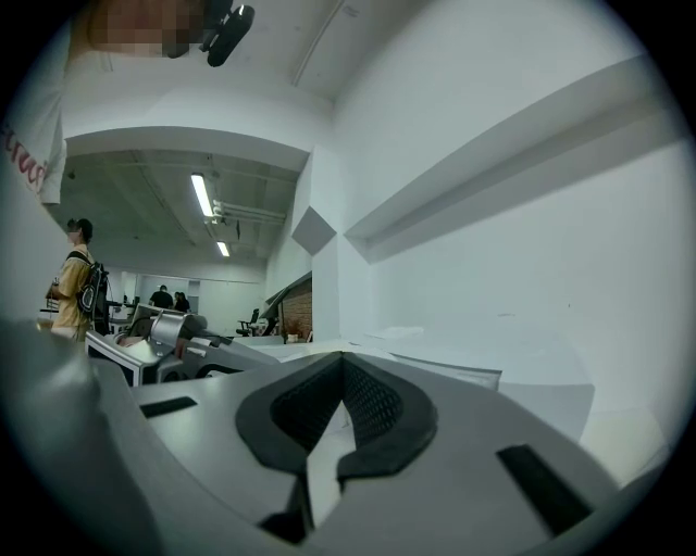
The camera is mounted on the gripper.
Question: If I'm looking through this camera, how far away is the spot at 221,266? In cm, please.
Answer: 432.6 centimetres.

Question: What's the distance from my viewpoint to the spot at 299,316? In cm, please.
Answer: 209.5 centimetres.

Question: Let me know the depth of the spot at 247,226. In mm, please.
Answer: 3592 millimetres.

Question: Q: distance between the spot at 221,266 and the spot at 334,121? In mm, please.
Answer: 5010 millimetres.

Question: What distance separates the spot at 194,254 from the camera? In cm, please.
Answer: 397.8 centimetres.

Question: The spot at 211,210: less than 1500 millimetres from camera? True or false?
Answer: False.

